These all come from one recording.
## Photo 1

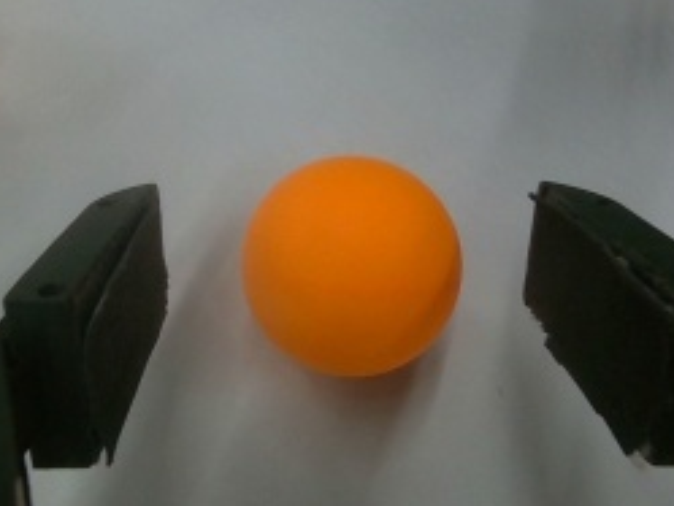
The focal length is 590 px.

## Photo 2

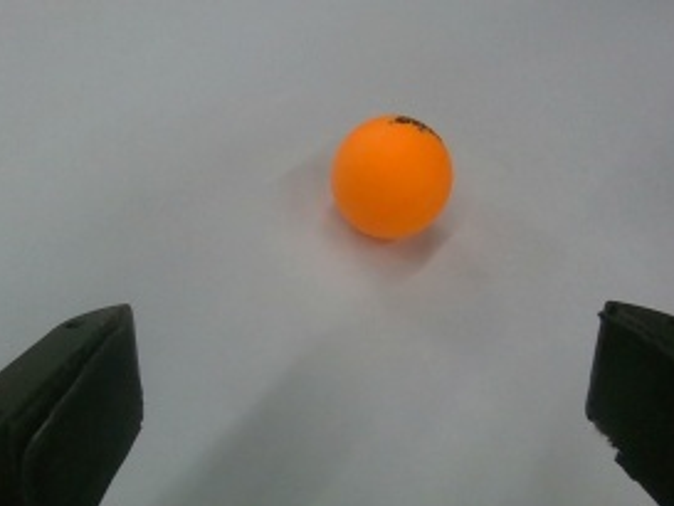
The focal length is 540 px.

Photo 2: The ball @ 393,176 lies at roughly 6 in from the camera.
